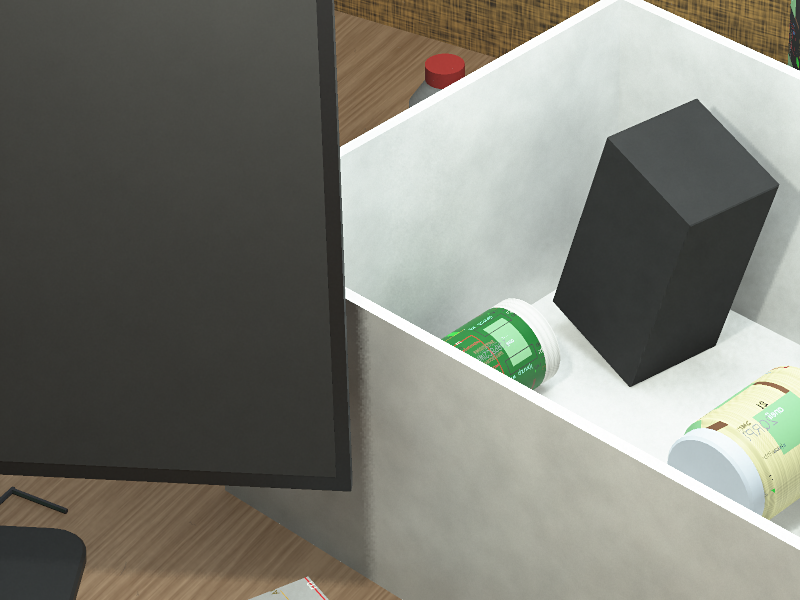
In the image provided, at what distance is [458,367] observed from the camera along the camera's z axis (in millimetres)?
2076

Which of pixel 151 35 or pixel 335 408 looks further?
pixel 335 408

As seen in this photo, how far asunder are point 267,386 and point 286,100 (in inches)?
8.14

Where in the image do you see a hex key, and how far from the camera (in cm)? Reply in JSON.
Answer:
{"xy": [32, 499], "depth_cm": 232.2}

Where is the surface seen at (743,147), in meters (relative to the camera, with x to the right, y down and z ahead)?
(0.234, -0.104, 2.338)

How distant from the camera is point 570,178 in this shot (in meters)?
2.466

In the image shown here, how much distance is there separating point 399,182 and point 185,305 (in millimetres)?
304

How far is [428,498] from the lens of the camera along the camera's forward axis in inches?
85.04

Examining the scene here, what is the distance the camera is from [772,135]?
2.372m

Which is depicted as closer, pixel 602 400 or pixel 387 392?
pixel 387 392

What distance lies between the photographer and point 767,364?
7.967 ft

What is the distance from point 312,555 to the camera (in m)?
2.271

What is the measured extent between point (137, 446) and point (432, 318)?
35.0 centimetres

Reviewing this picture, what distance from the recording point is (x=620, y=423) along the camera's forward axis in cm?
237.6

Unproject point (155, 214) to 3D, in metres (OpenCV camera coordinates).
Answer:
(-0.144, -0.050, 2.022)

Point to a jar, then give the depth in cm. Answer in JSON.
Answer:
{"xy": [749, 445], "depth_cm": 223.1}

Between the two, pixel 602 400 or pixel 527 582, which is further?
pixel 602 400

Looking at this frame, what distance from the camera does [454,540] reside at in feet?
7.085

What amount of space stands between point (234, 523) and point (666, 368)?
13.35 inches
